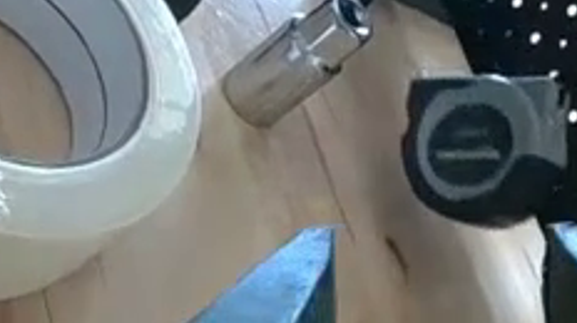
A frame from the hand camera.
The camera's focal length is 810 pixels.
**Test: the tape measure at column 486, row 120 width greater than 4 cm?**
Yes.

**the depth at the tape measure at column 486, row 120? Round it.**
13 in.

